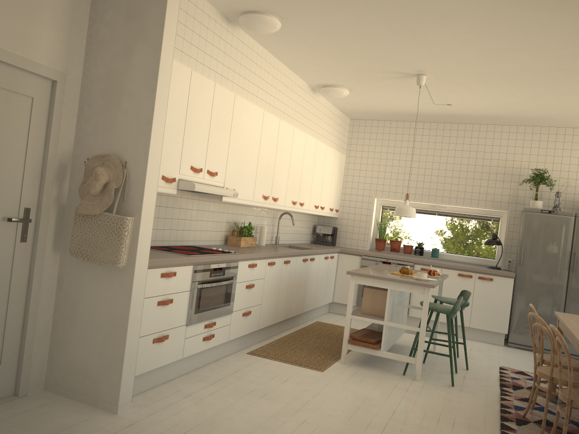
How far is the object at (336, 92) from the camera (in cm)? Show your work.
Endpoints: (319, 90), (349, 93)
Real size ≈ 35.4 cm
Apparent size = √((349 − 319)² + (93 − 90)²) = 30 px
Focal length ≈ 500 px
Depth = focal length × real size ÷ apparent size = 500 × 35.4 ÷ 30 = 590.0 cm
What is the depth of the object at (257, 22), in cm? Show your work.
Endpoints: (239, 17), (280, 28)
Real size ≈ 35.2 cm
Apparent size = √((280 − 239)² + (28 − 17)²) = 42 px
Depth = focal length × real size ÷ apparent size = 500 × 35.2 ÷ 42 = 419.0 cm
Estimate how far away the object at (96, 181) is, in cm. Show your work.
Endpoints: (109, 154), (92, 214)
Real size ≈ 38.5 cm
Apparent size = √((109 − 92)² + (214 − 154)²) = 62 px
Depth = focal length × real size ÷ apparent size = 500 × 38.5 ÷ 62 = 310.5 cm
